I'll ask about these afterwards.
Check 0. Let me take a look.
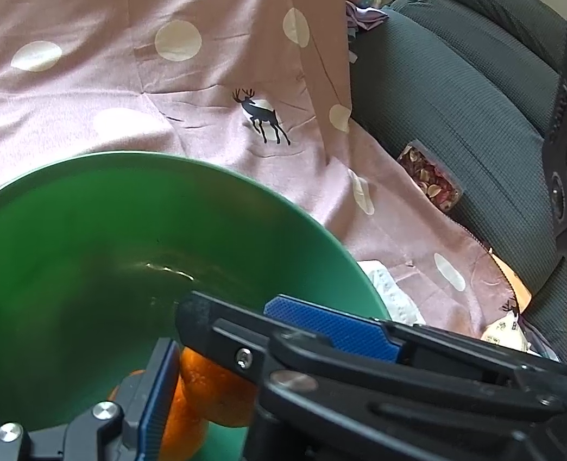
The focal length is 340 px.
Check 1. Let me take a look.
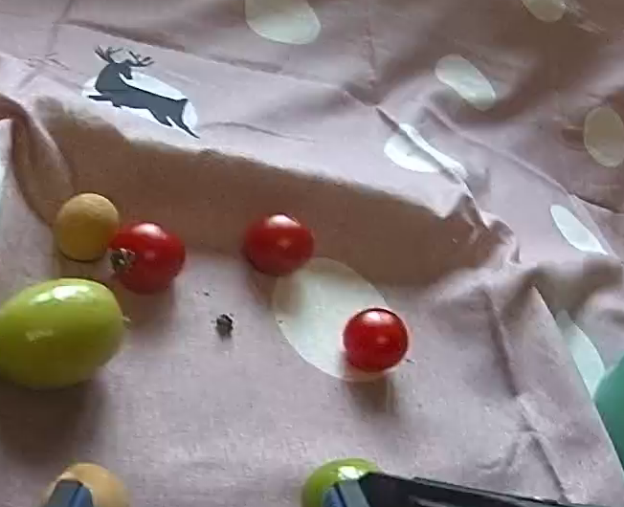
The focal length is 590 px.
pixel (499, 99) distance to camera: 57 cm.
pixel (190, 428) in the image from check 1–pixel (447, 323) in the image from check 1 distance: 16 cm.
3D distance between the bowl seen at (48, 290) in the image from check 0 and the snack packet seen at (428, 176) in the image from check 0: 53 cm.
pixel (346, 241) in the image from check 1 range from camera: 30 cm.
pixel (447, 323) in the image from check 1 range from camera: 30 cm.
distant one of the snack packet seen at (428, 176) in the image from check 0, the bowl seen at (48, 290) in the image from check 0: The snack packet.
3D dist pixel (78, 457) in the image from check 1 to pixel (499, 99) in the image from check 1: 53 cm.
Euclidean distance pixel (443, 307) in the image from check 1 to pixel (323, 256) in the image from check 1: 7 cm.
